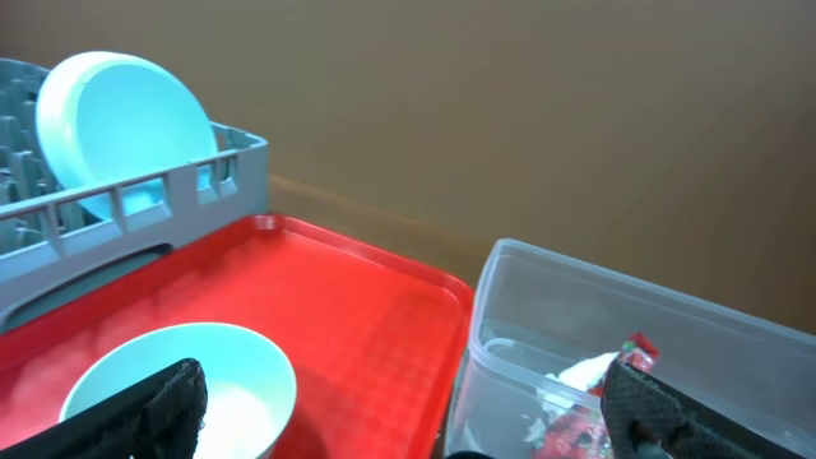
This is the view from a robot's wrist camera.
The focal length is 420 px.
Q: Give the lateral move that would center the gripper on the red tray at (361, 311). [centimeters] Round it.
A: left by 4
Q: What depth would a depth sensor at the camera report for the red tray at (361, 311), in centimeters? Round it.
A: 41
